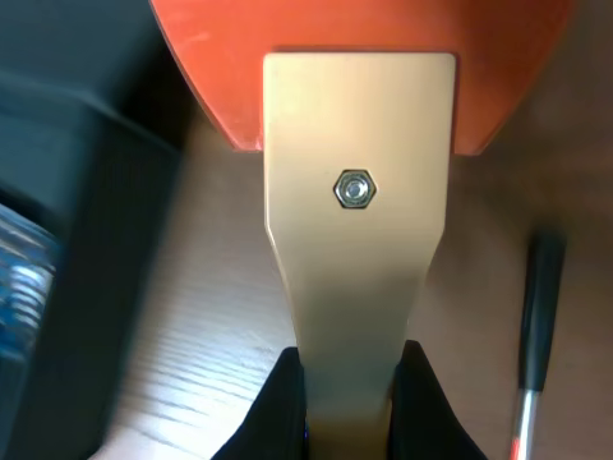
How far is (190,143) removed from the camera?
0.809 feet

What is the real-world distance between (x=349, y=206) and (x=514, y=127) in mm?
189

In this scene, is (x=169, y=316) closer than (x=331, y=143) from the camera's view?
No

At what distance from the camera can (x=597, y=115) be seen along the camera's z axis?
0.215m

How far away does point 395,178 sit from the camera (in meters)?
0.072

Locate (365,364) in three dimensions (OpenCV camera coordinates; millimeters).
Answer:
(11, 25, 77)

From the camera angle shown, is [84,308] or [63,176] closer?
[84,308]

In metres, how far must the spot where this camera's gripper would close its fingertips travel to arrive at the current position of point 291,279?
0.032

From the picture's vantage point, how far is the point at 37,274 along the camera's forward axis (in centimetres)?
24.7

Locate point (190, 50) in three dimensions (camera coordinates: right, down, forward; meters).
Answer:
(-0.021, -0.033, 0.076)

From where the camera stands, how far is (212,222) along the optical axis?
0.795 feet

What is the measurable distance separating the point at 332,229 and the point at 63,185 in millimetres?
236

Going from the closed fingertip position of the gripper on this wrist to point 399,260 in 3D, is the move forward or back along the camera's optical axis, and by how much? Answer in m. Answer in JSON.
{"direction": "back", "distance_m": 0.021}

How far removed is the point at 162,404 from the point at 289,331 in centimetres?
8.6

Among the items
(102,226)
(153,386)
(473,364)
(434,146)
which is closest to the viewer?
(434,146)

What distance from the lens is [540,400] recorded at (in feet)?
0.695

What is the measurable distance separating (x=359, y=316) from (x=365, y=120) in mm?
35

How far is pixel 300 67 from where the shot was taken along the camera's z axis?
0.071 meters

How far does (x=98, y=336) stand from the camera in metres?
0.213

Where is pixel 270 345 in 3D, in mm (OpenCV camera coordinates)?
(-20, 65, 234)

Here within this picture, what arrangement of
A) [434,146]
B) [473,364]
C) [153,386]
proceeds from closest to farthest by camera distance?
1. [434,146]
2. [473,364]
3. [153,386]

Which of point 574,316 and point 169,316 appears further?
point 169,316

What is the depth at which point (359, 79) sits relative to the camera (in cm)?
7.0

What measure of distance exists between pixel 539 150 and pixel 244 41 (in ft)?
0.654

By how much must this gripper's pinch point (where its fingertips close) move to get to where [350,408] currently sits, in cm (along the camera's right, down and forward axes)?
(0.6, -0.1, -1.7)

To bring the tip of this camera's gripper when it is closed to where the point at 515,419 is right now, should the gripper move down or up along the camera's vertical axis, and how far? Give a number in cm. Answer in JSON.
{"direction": "down", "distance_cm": 6.5}

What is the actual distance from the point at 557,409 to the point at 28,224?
0.317 m
